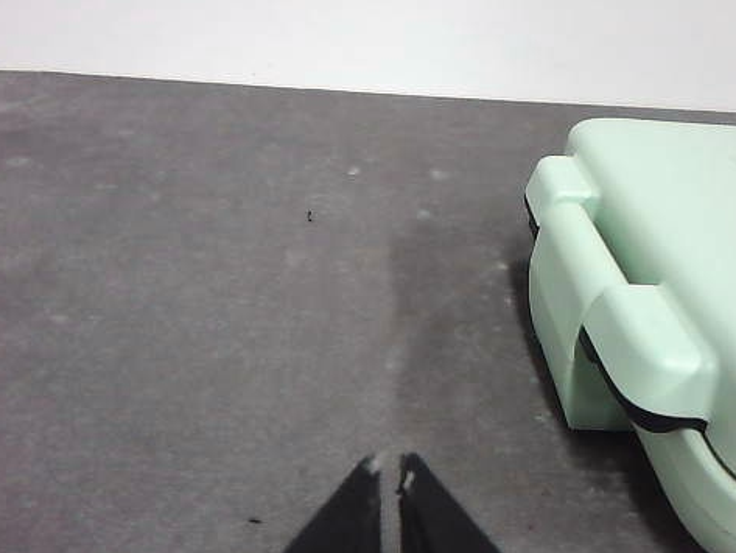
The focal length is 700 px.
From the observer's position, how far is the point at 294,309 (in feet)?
1.22

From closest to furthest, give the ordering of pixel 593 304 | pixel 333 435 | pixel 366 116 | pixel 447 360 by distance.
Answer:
pixel 593 304, pixel 333 435, pixel 447 360, pixel 366 116

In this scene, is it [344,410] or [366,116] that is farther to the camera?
[366,116]

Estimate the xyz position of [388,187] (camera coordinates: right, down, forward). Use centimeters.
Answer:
(1.5, -6.4, 51.2)

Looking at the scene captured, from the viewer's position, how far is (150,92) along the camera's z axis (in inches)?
26.13

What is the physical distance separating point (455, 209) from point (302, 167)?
0.407ft

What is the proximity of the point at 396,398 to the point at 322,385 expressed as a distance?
3.4 cm

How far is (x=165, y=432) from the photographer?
291 mm

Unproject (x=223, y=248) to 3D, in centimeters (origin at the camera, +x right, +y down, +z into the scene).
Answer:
(-8.5, -1.6, 42.2)

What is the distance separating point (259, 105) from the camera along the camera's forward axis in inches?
25.71

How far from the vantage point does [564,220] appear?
1.025 feet

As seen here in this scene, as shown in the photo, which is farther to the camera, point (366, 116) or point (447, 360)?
point (366, 116)

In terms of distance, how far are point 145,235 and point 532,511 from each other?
281mm

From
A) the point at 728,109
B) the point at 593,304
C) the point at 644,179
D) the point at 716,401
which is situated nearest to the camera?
the point at 716,401

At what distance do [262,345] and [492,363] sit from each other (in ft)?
0.37

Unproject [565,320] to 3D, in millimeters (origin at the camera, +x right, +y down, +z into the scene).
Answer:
(81, 18, 285)

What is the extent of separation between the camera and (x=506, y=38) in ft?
2.23

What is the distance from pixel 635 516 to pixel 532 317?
0.11 metres

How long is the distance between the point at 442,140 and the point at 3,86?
39.8 centimetres

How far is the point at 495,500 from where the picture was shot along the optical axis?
0.875 ft

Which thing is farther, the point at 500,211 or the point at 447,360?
the point at 500,211

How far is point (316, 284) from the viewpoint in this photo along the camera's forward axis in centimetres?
39.3

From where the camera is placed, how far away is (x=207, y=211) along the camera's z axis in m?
0.46
